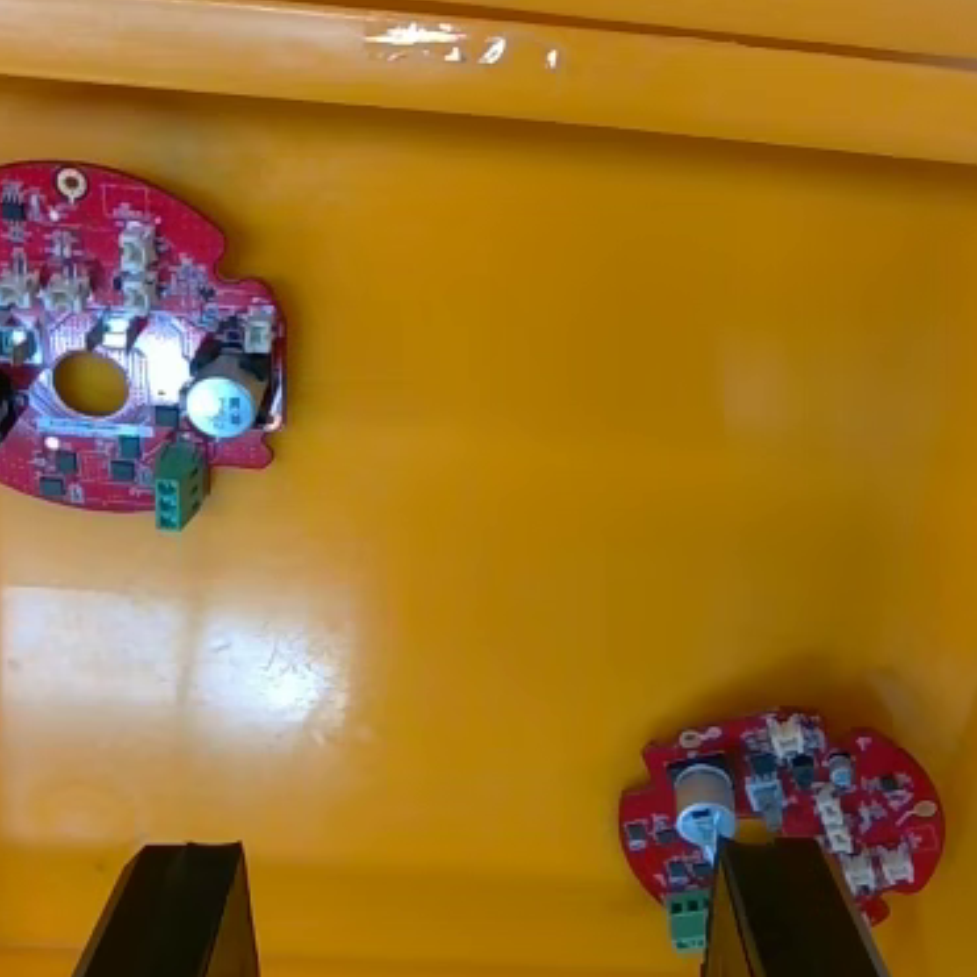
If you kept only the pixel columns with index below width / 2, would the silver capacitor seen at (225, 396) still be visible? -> yes
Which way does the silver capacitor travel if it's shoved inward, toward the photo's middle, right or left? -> right
